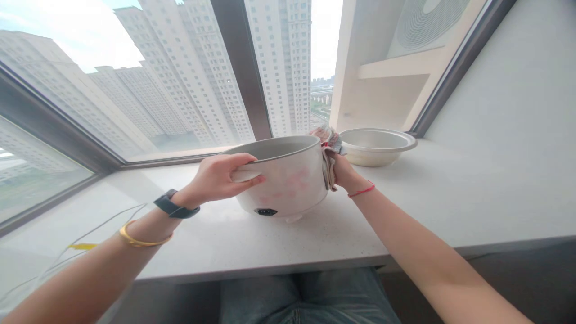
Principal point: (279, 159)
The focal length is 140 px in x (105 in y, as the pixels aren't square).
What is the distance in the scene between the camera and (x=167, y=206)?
180 millimetres

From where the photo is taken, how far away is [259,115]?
51.6cm

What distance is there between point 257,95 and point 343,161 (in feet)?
1.35

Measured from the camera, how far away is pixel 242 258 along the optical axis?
0.28 metres

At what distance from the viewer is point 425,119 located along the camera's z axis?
59.1 cm

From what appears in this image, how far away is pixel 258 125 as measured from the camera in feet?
1.77

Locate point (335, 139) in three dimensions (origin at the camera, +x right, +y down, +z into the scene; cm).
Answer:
(13.0, -6.3, 32.2)

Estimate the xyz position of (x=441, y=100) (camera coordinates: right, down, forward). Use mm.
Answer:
(616, -300, 525)

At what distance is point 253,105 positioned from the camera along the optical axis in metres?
0.50

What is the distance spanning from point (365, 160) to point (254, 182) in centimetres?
40.7

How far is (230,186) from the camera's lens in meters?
0.19

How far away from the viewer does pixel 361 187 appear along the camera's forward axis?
271 mm

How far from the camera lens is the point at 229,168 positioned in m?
0.20

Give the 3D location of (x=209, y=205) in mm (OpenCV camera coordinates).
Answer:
(-211, 181, 421)
